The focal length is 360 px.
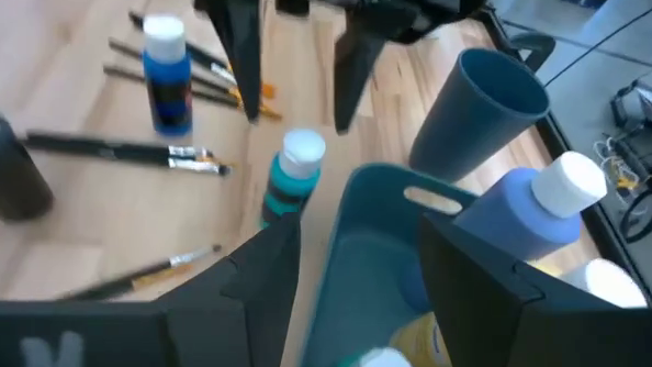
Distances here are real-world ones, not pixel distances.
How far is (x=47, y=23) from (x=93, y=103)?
118mm

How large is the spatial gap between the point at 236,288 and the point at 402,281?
0.251 m

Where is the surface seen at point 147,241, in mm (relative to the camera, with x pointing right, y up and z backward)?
(-129, -42, -260)

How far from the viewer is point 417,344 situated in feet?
0.709

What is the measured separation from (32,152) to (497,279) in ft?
1.094

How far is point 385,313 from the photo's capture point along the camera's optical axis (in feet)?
0.911

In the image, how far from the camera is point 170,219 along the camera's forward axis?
0.899 ft

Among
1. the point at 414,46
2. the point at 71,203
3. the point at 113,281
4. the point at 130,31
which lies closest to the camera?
the point at 113,281

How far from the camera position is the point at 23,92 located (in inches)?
11.84

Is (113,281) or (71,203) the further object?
(71,203)

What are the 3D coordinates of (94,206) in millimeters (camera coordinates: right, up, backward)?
(-170, -17, -264)

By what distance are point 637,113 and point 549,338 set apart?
313.7 centimetres

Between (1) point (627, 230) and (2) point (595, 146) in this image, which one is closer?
(1) point (627, 230)

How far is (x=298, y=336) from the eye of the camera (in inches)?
9.87

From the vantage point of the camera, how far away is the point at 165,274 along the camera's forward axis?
0.819 feet

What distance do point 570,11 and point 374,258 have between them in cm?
417.9

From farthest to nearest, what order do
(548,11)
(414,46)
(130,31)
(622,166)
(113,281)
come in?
(548,11)
(622,166)
(414,46)
(130,31)
(113,281)

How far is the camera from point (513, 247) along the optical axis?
7.76 inches

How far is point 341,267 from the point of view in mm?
290

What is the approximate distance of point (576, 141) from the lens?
6.922 feet

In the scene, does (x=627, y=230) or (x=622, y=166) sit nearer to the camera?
(x=627, y=230)

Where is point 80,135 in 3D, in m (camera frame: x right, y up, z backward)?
(-0.201, 0.039, -0.293)

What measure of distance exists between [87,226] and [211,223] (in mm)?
84
